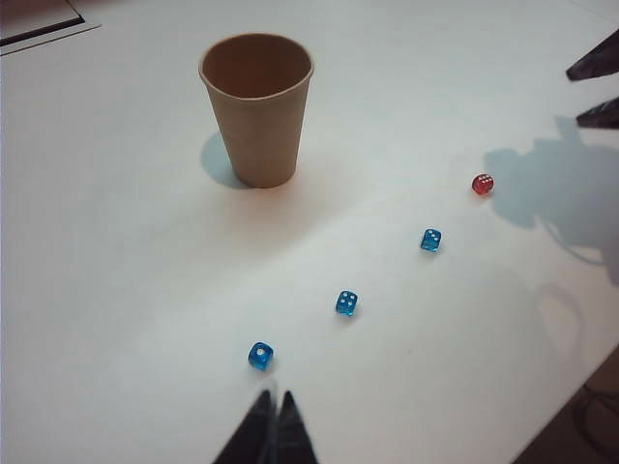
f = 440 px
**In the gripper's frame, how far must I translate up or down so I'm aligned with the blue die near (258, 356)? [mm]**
Down by 108 mm.

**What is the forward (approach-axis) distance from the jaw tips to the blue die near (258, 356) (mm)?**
~125 mm.

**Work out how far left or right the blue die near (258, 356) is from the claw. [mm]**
Left by 26 mm.

